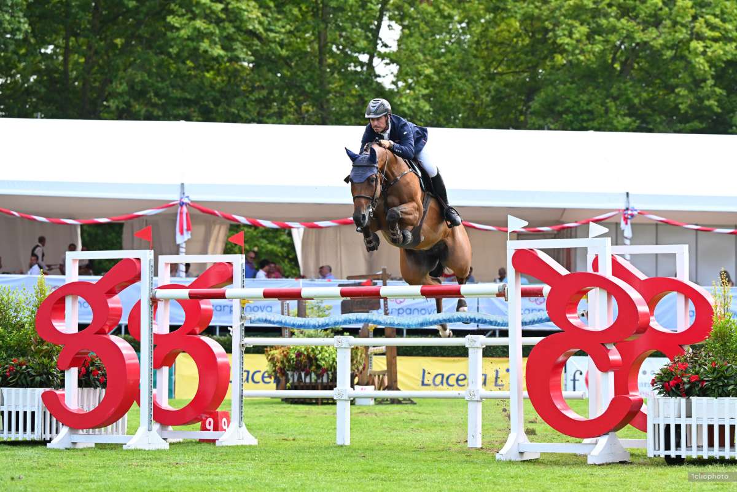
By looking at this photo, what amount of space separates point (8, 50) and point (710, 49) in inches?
743

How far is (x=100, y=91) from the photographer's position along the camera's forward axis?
55875 millimetres

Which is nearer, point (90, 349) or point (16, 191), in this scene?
point (90, 349)

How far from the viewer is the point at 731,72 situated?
5687 centimetres

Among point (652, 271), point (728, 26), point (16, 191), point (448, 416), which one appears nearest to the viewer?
point (448, 416)

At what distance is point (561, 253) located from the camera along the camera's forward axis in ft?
141

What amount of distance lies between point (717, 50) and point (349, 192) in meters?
20.9

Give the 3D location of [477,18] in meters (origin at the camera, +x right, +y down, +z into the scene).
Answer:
(3.48, -7.27, 62.41)

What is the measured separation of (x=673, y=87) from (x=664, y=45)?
332cm

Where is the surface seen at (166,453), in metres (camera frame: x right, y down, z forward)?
(-1.68, 1.72, 16.22)

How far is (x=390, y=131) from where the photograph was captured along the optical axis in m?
17.5

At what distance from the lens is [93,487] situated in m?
12.0

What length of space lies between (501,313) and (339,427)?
54.2 feet

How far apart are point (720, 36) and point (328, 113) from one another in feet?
37.1

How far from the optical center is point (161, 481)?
495 inches

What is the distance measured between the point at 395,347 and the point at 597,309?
14744mm

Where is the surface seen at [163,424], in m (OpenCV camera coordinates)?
(-1.88, 1.64, 17.92)

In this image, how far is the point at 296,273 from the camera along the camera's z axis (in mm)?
56312

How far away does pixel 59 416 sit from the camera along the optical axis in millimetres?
17297

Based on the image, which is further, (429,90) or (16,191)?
(429,90)

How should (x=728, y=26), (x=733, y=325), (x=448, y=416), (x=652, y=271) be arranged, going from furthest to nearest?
(x=728, y=26) → (x=652, y=271) → (x=448, y=416) → (x=733, y=325)

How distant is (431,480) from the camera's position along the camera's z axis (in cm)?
1287
